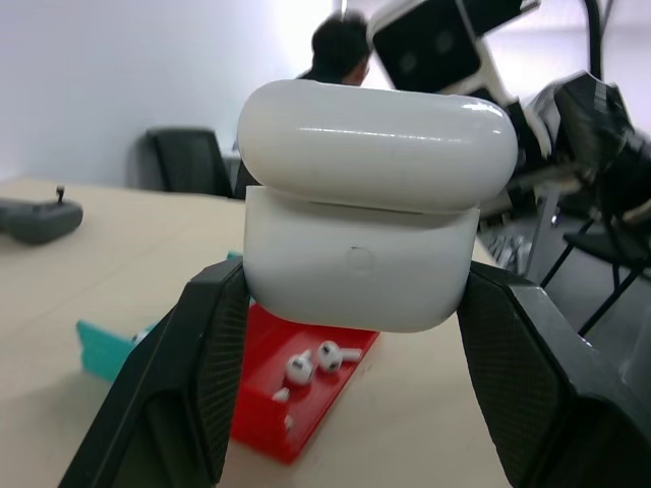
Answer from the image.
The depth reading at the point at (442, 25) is 17.9cm.
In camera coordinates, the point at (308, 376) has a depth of 24.7cm.
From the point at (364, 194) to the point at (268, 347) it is 22.1cm.
